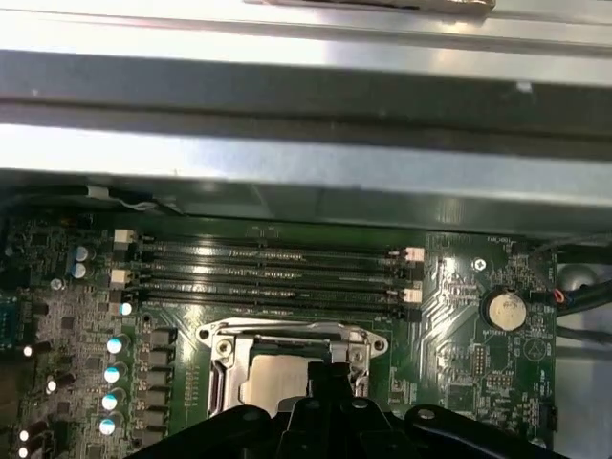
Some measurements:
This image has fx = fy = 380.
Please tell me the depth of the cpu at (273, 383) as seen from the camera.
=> Somewhere near 194 millimeters.
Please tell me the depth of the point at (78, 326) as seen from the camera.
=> Somewhere near 203 millimeters.
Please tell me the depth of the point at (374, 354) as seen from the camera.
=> Somewhere near 201 millimeters.
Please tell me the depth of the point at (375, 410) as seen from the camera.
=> Somewhere near 110 millimeters.
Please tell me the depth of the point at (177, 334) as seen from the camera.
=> Somewhere near 203 millimeters.
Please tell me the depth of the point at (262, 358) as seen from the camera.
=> Somewhere near 195 millimeters.
